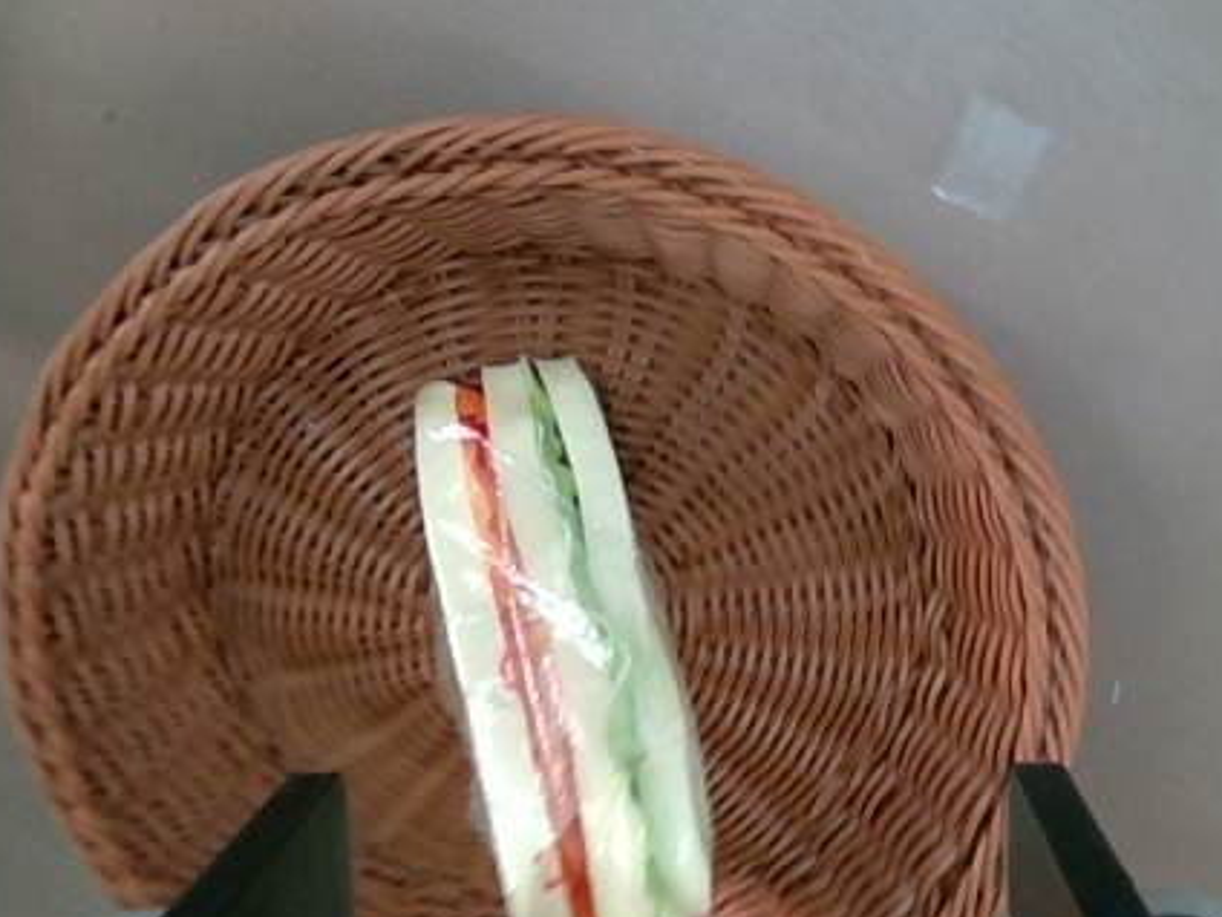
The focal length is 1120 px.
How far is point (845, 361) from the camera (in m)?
0.316
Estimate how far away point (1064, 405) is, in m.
0.341
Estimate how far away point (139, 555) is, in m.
0.323
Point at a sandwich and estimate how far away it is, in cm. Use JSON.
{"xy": [569, 687], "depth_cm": 26.2}
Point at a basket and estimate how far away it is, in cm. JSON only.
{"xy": [845, 494], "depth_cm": 33.4}
